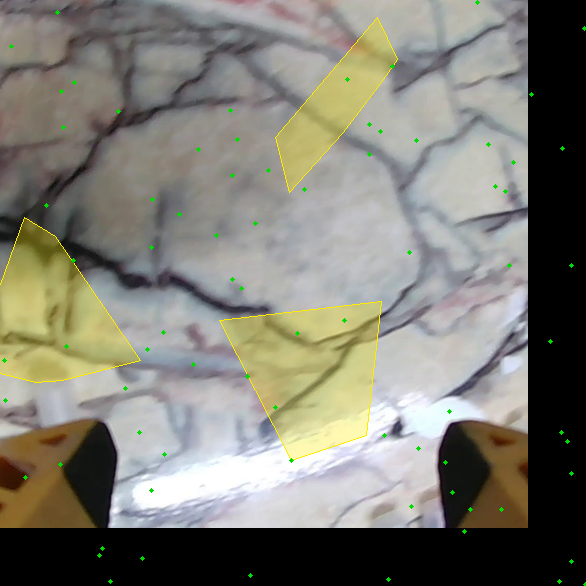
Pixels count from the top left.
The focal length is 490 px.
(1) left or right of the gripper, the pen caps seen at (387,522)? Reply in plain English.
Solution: It's right for the pen caps seen at (387,522).
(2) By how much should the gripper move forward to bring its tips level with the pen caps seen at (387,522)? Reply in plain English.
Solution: Approximately 3.6 cm.
